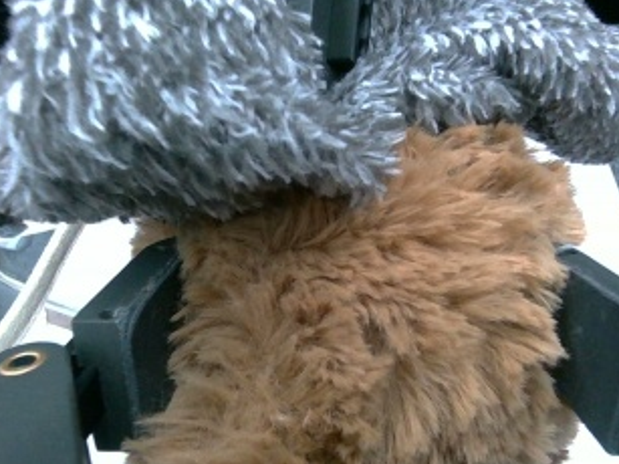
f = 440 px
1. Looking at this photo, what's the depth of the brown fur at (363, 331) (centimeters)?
7.2
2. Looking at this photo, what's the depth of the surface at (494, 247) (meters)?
0.077
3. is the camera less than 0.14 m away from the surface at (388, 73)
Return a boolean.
true
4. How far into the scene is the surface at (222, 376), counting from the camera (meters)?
0.074
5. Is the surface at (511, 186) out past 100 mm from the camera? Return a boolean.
false
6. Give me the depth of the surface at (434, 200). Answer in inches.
3.0
